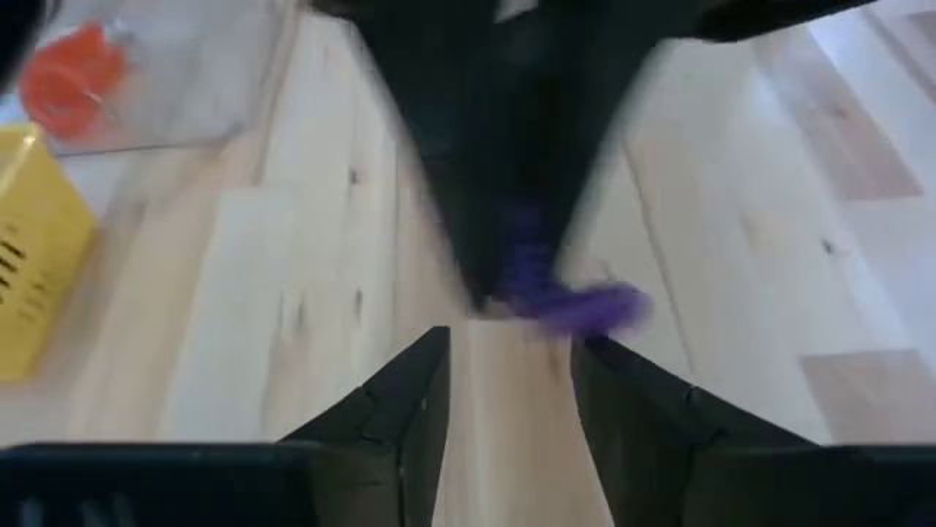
how far is the yellow tray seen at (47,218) off the gripper centerline, left or right, in centimetres?
left: 20.6cm

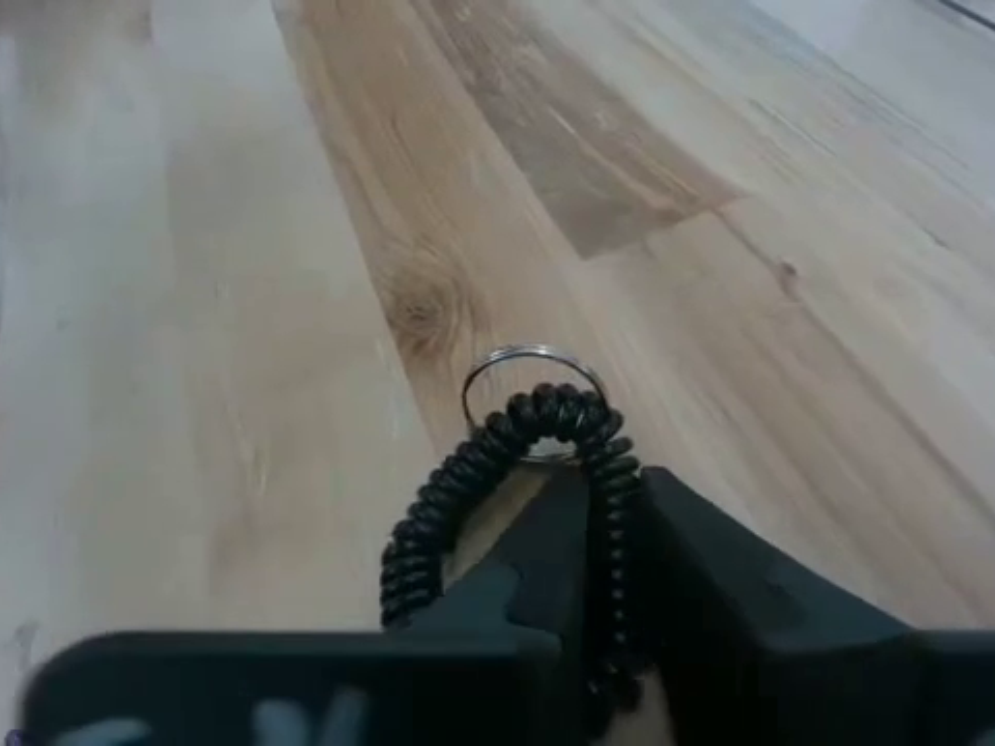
how far is the black coiled keychain off the gripper centerline, left or right, in centimetres?
left: 0.9cm

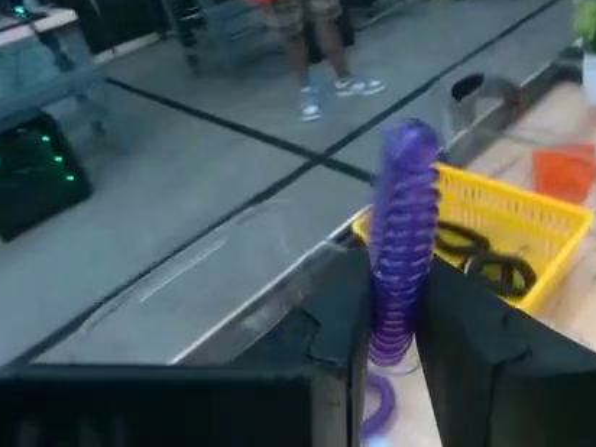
how far is the yellow tray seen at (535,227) off the gripper centerline, left or right, in centimetres?
right: 14.0cm

